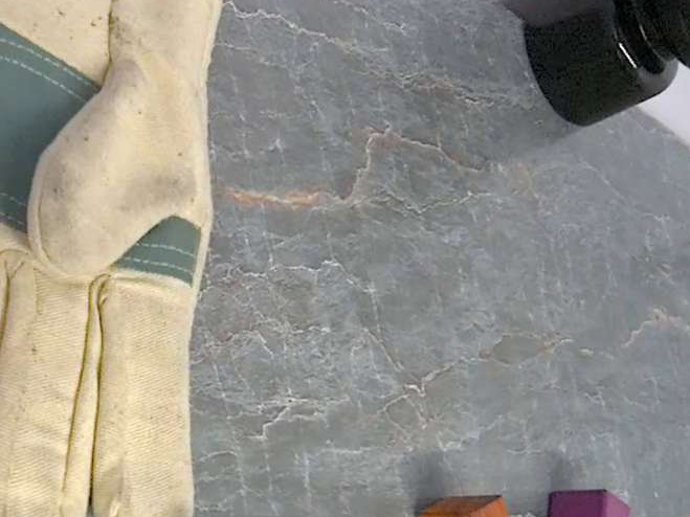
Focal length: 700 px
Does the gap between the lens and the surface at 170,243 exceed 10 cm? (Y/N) Y
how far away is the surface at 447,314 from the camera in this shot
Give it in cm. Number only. 39.9
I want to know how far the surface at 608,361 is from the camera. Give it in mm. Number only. 511
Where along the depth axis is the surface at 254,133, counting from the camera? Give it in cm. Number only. 32.9
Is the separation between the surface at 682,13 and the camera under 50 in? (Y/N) Y
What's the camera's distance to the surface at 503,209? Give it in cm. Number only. 46.4
